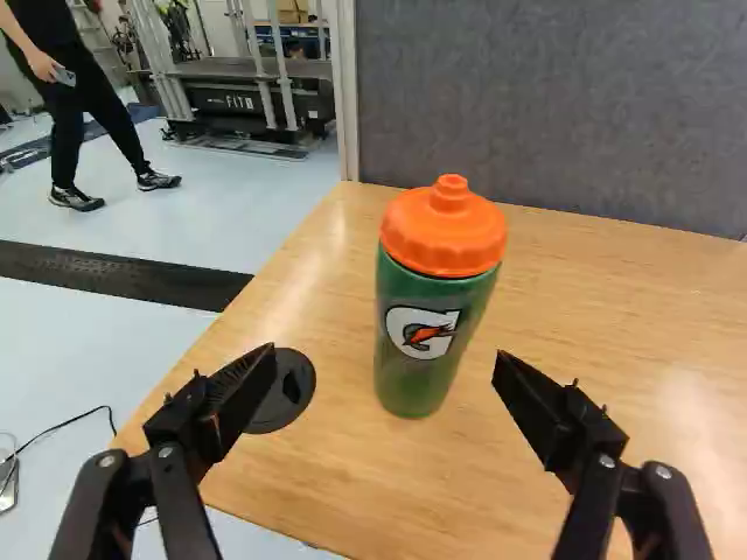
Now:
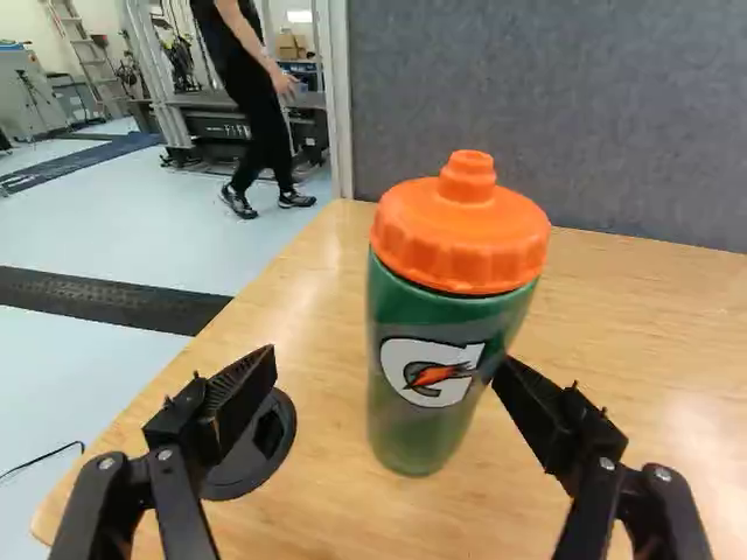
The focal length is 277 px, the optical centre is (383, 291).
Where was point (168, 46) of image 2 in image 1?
[164, 10]
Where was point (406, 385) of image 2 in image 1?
[405, 342]
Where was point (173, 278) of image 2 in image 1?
[183, 254]
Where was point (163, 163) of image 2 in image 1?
[165, 137]
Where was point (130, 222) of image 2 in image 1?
[136, 198]
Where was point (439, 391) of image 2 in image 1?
[428, 346]
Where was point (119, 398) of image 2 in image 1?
[141, 367]
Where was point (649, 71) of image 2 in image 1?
[646, 61]
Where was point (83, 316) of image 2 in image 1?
[101, 291]
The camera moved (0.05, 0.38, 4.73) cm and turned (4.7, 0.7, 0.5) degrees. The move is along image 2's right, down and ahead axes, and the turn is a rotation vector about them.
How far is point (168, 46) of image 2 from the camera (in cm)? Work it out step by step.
Match in image 1: (164, 10)
Lens distortion: too large to triangulate
Depth by eye ≈ 433.0 cm
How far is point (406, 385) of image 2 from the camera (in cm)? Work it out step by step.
Match in image 1: (405, 342)
Lens distortion: small
Without the rotation = (405, 342) rotated by (-4.7, -0.7, -0.5) degrees = (403, 366)
Disparity in y = 366 − 385 = -19 px
Pixels from centre = 366 − 291 = 75 px
Depth = (focal length × move down − pixels from centre × move ahead) / disparity = (277 × 0.38 − 75 × 4.73) / (-19) = (105.26 − 354.75) / (-19) = -249.49 / (-19) = 13.1 cm
